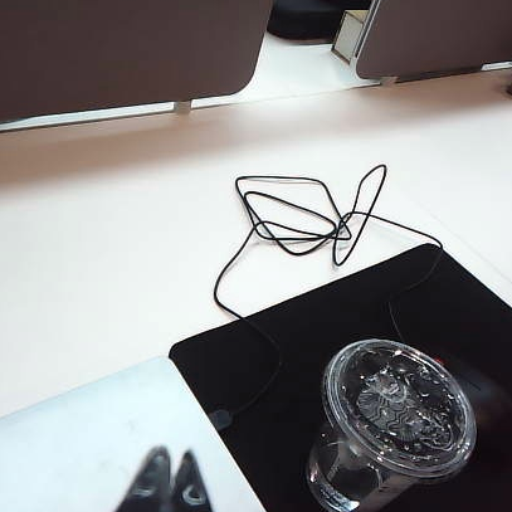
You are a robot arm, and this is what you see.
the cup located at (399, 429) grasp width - 88 mm
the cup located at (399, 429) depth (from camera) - 343 mm
